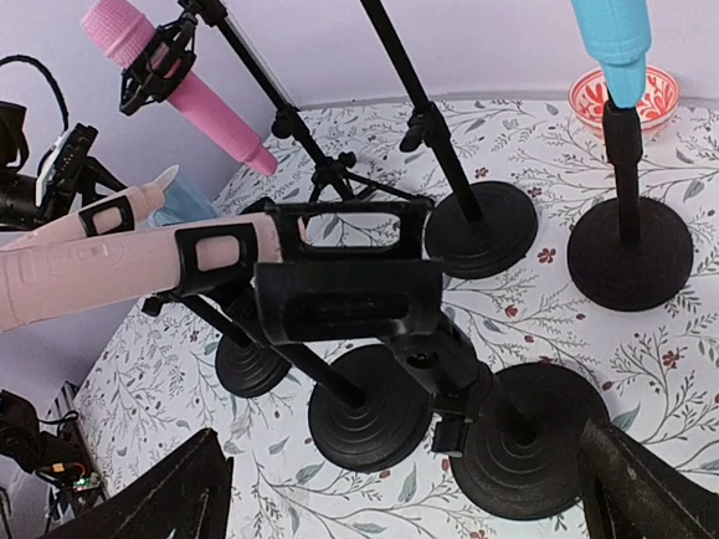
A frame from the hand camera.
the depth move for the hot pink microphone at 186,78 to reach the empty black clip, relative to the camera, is closer
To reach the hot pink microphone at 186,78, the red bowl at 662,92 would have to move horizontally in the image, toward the left.
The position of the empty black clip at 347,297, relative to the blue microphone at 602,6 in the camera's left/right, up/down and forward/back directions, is 9.0 cm left, 10.2 cm down and 3.3 cm back.
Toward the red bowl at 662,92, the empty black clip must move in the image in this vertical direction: up.
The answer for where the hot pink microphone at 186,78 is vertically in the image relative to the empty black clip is up.
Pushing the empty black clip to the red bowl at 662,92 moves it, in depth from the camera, farther
